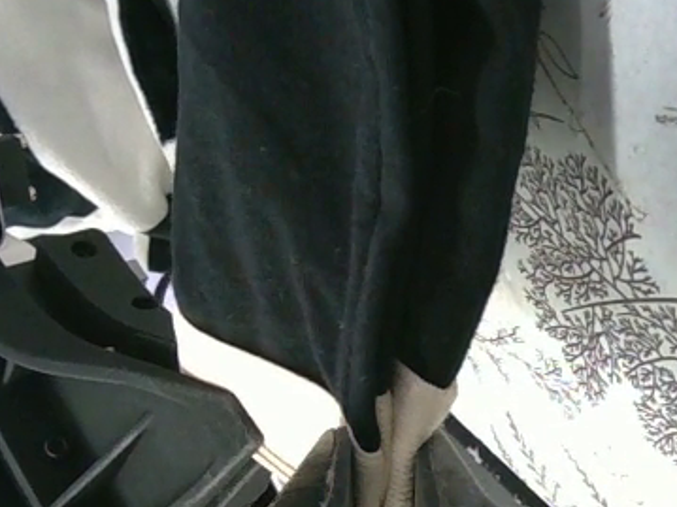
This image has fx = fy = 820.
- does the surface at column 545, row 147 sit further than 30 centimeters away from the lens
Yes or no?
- no
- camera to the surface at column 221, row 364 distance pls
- about 17.2 centimeters
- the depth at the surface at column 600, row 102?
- about 12.7 centimeters
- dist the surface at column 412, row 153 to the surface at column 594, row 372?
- about 6.7 centimeters
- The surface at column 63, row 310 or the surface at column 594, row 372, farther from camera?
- the surface at column 63, row 310
